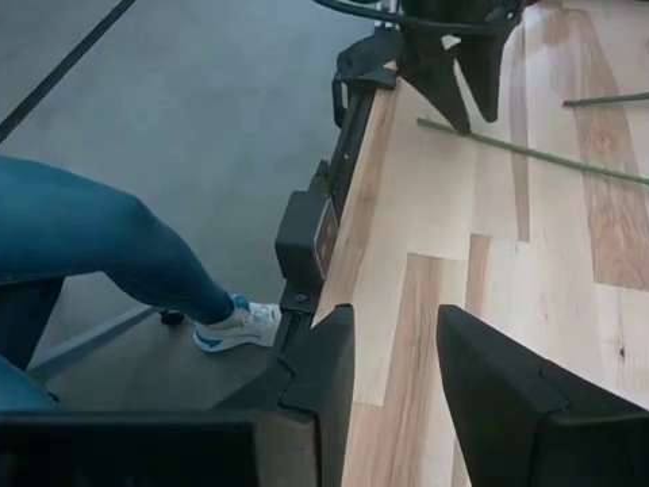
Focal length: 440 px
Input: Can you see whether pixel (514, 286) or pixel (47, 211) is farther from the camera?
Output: pixel (47, 211)
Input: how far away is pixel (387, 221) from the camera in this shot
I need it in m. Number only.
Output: 0.335
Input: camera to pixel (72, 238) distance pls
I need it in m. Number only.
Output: 0.614
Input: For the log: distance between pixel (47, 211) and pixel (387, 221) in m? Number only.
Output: 0.483
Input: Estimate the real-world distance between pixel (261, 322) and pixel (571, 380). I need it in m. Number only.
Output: 1.050
